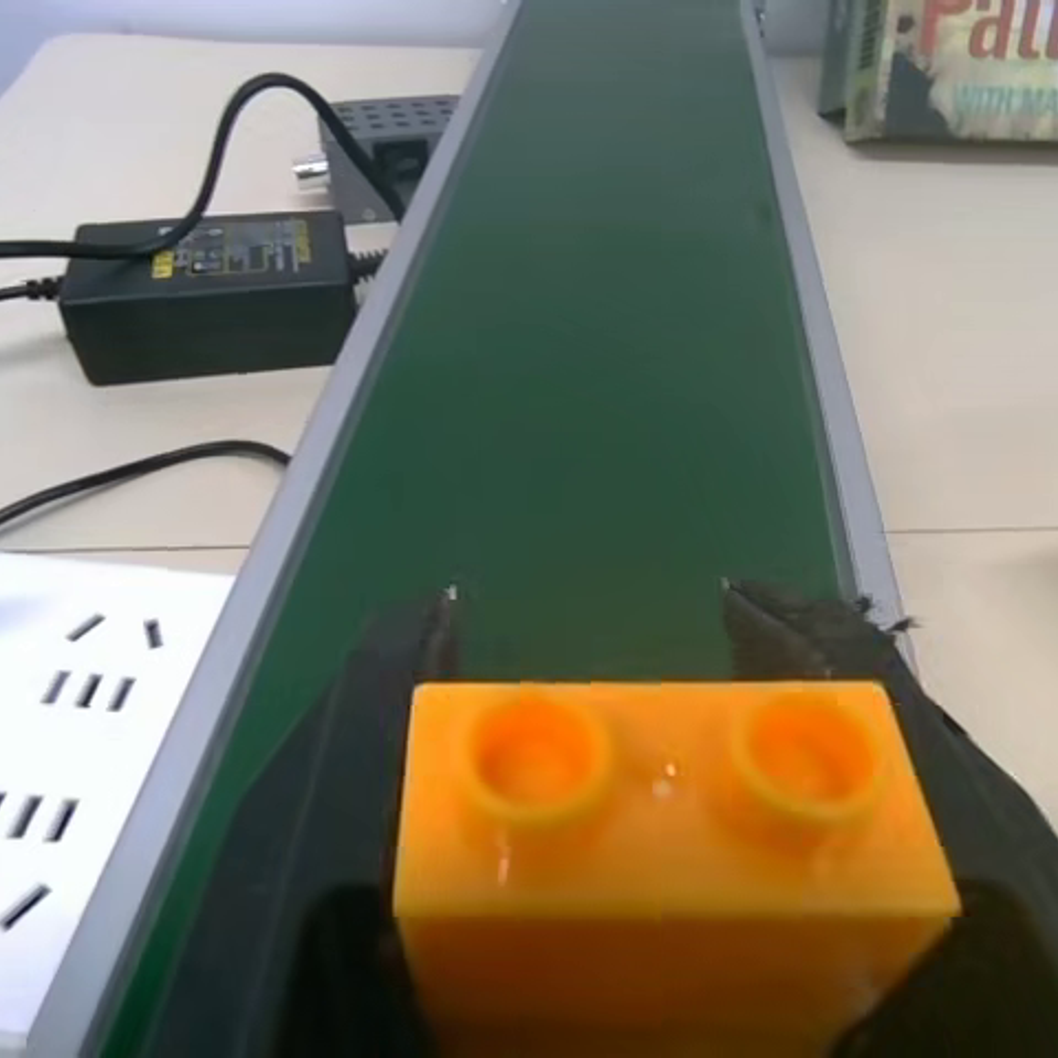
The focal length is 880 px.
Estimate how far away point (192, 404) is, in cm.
28.7
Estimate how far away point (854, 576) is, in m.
0.135
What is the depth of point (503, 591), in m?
0.133
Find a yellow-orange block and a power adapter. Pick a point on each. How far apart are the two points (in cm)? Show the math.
Yellow-orange block: pixel (660, 858), depth ≈ 5.6 cm
Power adapter: pixel (252, 292), depth ≈ 27.9 cm
Offset in the image plane ≈ 13.7 cm
Depth offset = 27.9 - 5.6 = 22.3 cm
Distance = √(offset in the image plane² + depth offset²) = √(13.7² + 22.3²) = 26.2 cm
